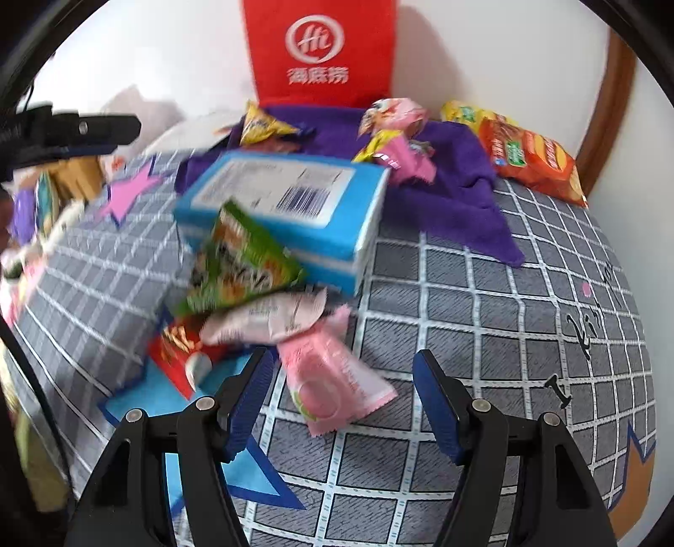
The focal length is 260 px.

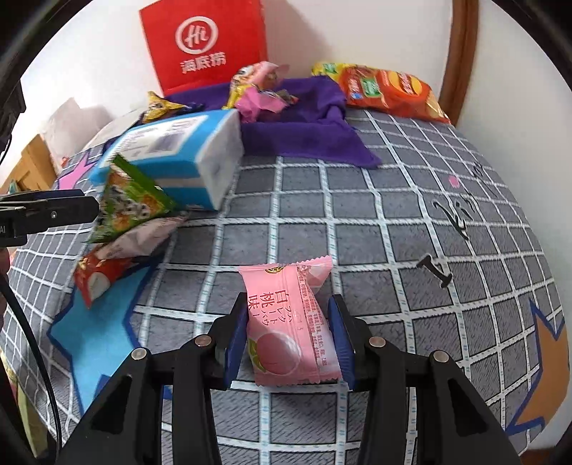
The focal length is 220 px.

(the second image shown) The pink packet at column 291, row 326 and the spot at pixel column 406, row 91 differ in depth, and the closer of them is the pink packet at column 291, row 326.
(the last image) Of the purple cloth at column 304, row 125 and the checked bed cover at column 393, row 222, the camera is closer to the checked bed cover.
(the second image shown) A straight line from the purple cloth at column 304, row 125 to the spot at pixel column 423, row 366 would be 8.2 in long.
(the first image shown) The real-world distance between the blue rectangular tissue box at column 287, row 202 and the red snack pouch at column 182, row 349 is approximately 4.5 in.
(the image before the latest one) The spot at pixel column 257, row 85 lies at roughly 12.6 in from the camera.
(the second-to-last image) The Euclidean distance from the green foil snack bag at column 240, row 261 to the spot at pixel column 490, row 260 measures 8.0 in.
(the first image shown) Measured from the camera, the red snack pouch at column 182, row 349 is 5.3 in away.
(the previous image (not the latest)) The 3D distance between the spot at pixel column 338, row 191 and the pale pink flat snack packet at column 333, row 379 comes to 4.6 in.
